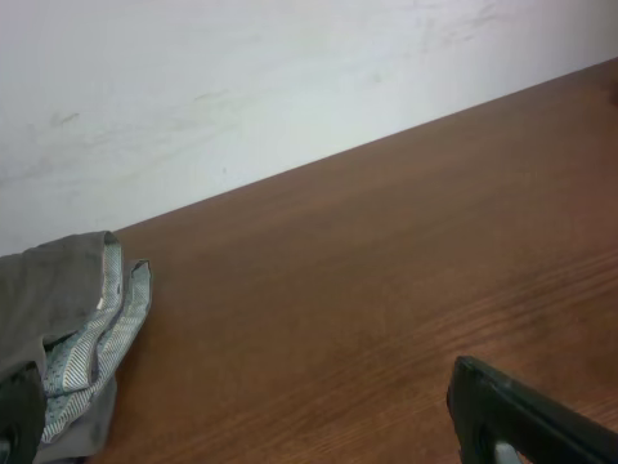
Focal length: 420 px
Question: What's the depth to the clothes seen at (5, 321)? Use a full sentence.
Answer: The distance between the lens and the clothes seen at (5, 321) is 38.5 cm.

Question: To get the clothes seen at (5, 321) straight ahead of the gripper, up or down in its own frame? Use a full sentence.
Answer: In the gripper's own frame, pointing straight at the clothes seen at (5, 321) requires the gripper to move down.

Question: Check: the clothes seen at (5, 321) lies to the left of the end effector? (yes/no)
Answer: Yes

